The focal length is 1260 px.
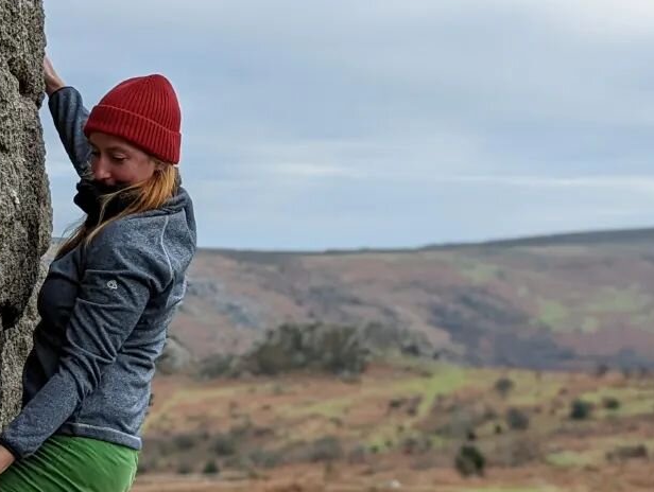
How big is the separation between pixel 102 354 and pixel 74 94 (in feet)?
7.17

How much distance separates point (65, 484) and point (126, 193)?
5.08 feet

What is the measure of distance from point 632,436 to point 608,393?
720 inches

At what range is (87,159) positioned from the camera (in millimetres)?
7582

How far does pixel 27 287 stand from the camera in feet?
23.9

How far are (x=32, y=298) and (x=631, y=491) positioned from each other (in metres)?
34.9

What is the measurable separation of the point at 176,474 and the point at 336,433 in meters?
12.1

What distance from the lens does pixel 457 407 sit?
2881 inches

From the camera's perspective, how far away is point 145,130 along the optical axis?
6543mm

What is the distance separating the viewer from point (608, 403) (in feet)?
226

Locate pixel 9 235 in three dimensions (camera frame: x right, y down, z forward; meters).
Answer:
(-1.77, -0.05, 7.03)

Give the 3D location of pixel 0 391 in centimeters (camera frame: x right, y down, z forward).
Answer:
(-184, 82, 704)

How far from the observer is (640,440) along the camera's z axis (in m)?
55.2

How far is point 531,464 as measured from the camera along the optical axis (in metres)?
50.8

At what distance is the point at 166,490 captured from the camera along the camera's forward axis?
4911 centimetres

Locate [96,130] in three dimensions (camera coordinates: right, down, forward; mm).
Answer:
(-1214, -599, 6693)

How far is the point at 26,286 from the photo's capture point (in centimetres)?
726

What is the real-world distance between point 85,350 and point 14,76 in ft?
6.07
